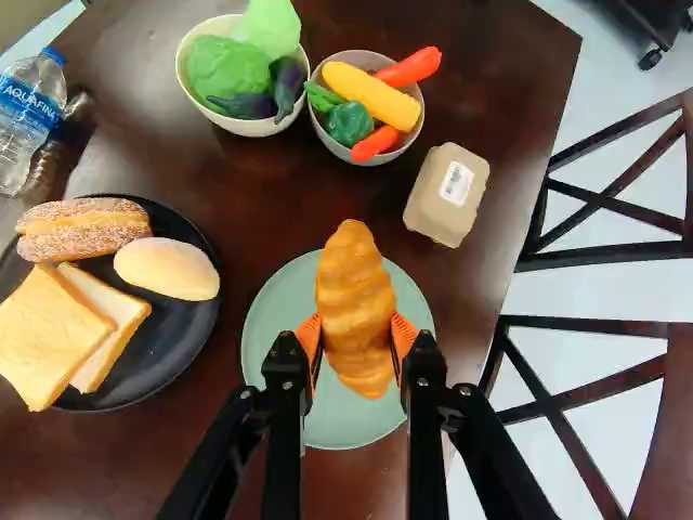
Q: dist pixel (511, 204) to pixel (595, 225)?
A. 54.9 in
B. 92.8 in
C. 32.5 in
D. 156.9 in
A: A. 54.9 in
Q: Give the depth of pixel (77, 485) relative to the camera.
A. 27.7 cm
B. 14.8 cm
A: A. 27.7 cm
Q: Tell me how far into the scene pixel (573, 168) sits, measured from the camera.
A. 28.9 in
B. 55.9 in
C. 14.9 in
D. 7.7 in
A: B. 55.9 in
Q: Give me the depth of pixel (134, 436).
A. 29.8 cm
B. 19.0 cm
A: A. 29.8 cm
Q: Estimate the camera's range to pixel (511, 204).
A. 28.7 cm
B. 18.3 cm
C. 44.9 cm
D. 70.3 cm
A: C. 44.9 cm
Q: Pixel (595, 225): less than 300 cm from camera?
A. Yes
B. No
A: A. Yes
